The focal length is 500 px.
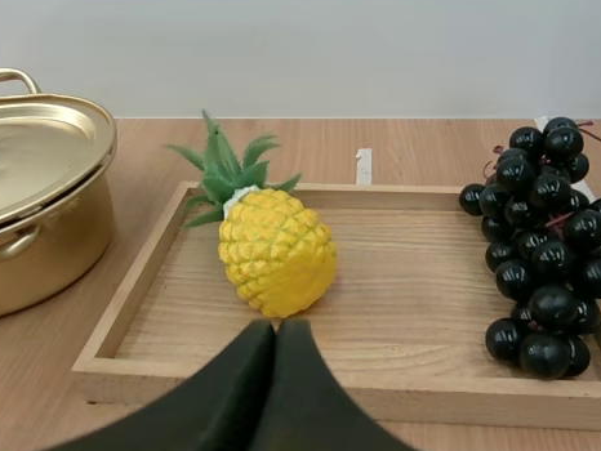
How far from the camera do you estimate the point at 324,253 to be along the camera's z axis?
0.25m

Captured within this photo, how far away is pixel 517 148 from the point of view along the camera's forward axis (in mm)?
283

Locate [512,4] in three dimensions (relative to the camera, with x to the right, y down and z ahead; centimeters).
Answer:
(17.5, -18.3, 39.5)

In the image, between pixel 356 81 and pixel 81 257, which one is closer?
pixel 81 257

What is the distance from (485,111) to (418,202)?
0.577 feet

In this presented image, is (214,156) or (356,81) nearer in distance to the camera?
(214,156)

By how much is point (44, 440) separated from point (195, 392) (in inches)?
8.11

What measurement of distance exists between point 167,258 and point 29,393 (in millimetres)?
102

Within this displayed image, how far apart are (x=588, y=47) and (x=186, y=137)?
0.37 metres

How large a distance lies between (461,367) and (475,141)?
247 millimetres

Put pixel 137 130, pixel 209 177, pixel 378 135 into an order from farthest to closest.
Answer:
pixel 137 130 > pixel 378 135 > pixel 209 177

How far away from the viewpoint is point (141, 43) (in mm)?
457

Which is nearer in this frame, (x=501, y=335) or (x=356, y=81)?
(x=501, y=335)

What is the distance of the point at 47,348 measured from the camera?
0.28m

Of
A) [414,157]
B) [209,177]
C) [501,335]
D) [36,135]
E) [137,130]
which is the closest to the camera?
[501,335]

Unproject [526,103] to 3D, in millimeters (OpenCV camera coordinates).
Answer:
(210, -113, 446)

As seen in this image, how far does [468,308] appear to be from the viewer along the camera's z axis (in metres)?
0.27

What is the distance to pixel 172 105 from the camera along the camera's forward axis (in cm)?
49.4

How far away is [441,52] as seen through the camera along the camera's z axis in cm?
42.7

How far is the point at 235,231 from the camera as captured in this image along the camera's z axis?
260 mm

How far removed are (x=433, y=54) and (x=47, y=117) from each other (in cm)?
31.2

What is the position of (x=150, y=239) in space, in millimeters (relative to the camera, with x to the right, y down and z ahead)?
(-92, 8, 316)

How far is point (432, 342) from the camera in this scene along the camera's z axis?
0.26 meters
